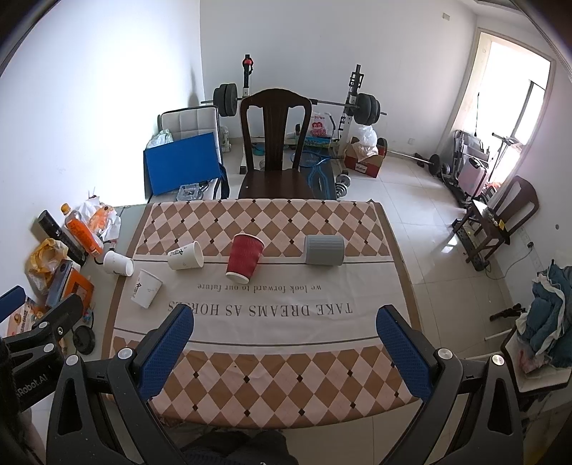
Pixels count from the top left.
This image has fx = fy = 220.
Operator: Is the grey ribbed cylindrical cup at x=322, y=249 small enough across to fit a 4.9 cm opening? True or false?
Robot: False
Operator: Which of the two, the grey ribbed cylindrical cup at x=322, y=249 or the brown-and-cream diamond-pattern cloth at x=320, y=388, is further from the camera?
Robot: Of the grey ribbed cylindrical cup at x=322, y=249 and the brown-and-cream diamond-pattern cloth at x=320, y=388, the camera is farther from the grey ribbed cylindrical cup.
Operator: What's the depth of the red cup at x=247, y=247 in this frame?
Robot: From the viewpoint of this photo, the red cup at x=247, y=247 is 56.1 cm away.
